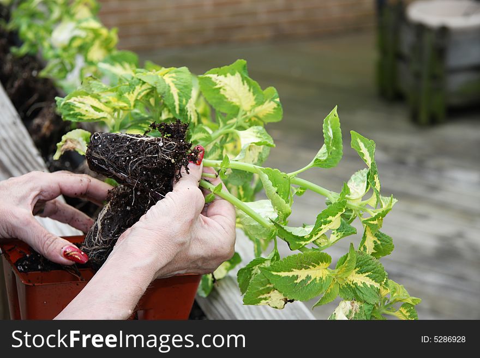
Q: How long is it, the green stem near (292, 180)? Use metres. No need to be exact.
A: 0.11 metres
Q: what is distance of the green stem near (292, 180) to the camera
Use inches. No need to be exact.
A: 25 inches
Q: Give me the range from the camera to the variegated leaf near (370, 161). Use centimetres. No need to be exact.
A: 61 centimetres
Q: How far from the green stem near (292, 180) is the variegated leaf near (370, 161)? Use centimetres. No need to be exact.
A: 5 centimetres
